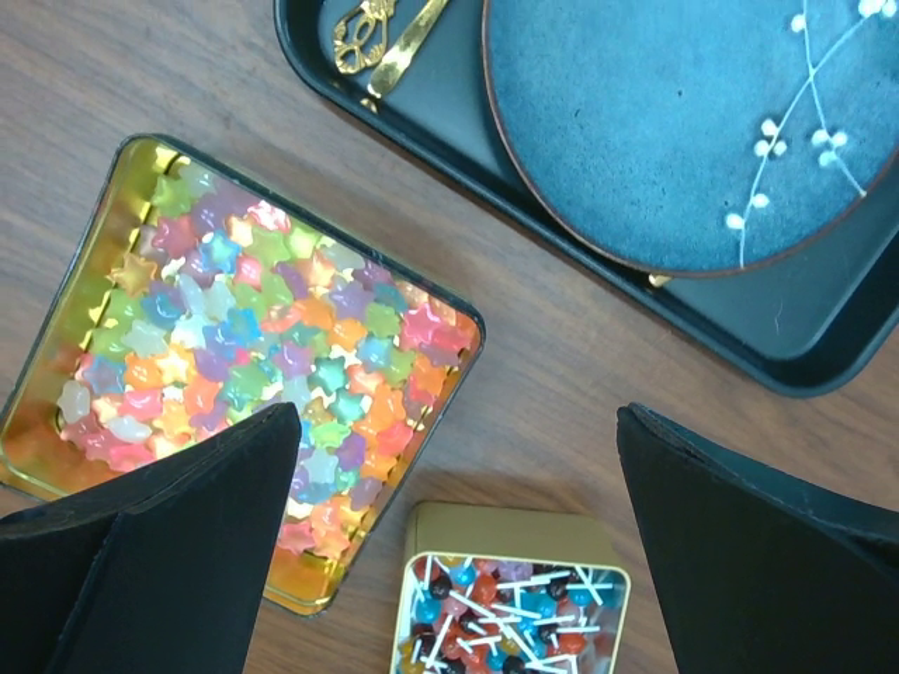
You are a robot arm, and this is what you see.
Prompt: how far is the black tray at (804, 322) away from the gripper tips
Response: About 250 mm.

